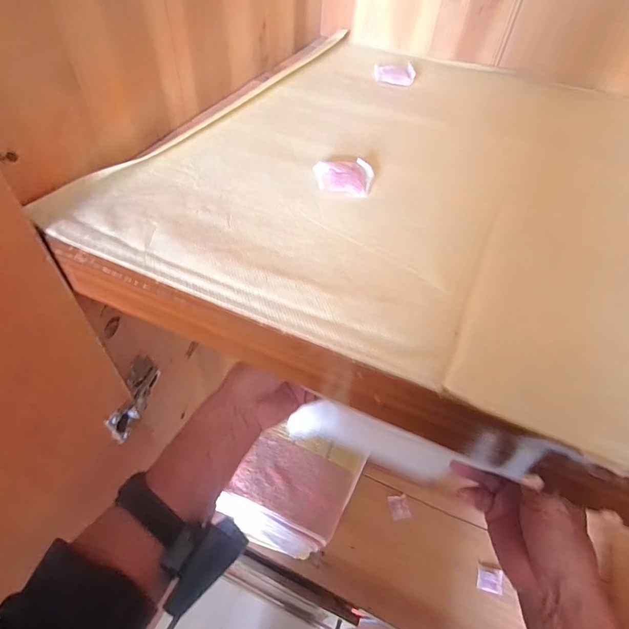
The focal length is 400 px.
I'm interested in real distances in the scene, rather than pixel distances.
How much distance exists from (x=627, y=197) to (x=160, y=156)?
13.94 inches

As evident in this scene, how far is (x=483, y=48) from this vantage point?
17.73 inches

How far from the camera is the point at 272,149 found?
326mm

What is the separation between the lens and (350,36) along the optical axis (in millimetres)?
500

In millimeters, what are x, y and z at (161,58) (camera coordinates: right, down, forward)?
(-114, -190, 300)

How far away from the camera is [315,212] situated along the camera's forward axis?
10.74 inches

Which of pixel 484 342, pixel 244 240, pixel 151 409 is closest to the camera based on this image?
pixel 484 342

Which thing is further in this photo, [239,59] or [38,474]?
[239,59]

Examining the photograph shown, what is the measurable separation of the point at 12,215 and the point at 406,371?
9.27 inches

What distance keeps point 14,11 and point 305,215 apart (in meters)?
0.18

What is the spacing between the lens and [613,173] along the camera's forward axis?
33.3 centimetres

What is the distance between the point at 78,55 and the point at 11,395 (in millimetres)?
220

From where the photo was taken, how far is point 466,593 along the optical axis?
732mm

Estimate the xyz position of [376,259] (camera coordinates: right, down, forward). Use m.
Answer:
(0.038, -0.033, 0.246)

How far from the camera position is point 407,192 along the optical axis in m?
0.29

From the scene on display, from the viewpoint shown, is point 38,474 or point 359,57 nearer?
point 38,474

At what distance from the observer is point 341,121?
14.73 inches

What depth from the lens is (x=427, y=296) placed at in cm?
22.8

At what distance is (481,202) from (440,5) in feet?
0.98

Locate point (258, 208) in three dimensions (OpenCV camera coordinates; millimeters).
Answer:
(-38, -72, 275)

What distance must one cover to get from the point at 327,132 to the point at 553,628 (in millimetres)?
418

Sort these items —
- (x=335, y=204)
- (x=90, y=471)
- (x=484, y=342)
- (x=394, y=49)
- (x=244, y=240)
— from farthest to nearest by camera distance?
(x=394, y=49), (x=90, y=471), (x=335, y=204), (x=244, y=240), (x=484, y=342)

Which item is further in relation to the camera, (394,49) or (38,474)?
(394,49)
